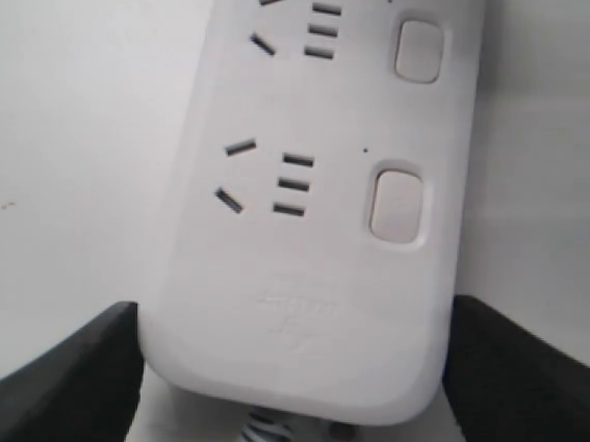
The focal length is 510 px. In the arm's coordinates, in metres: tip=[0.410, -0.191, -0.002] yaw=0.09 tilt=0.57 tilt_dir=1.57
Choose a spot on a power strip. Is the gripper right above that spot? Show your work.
Power strip: pixel (298, 295)
Spot straight below the gripper: (295, 356)
Error right in the image ≈ -0.001 m
Error up in the image ≈ 0.013 m
Image right, in the arm's axes = (cos(yaw), sin(yaw)) = (cos(0.09), sin(0.09)) = (0.996, 0.090)
Image up, in the arm's axes = (-sin(yaw), cos(yaw)) = (-0.090, 0.996)
Move = error right × image right + error up × image up = -0.001 × (0.996, 0.090) + 0.013 × (-0.090, 0.996) = (-0.002, 0.013) m
New position = tip + move = (0.410, -0.191) + (-0.002, 0.013) = (0.408, -0.178) m
Distance to move = √((-0.002)² + 0.013²) = 0.013 m
Lined up (within 0.02 m)? 0.013 < 0.02, so yes
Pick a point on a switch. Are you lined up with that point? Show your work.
Switch: pixel (398, 199)
Spot straight below the gripper: (295, 356)
Error right in the image ≈ 0.021 m
Error up in the image ≈ 0.034 m
Image right, in the arm's axes = (cos(yaw), sin(yaw)) = (cos(0.09), sin(0.09)) = (0.996, 0.090)
Image up, in the arm's axes = (-sin(yaw), cos(yaw)) = (-0.090, 0.996)
Move = error right × image right + error up × image up = 0.021 × (0.996, 0.090) + 0.034 × (-0.090, 0.996) = (0.018, 0.036) m
New position = tip + move = (0.410, -0.191) + (0.018, 0.036) = (0.428, -0.155) m
Distance to move = √(0.018² + 0.036²) = 0.040 m
Lined up (within 0.02 m)? 0.040 ≥ 0.02, so no
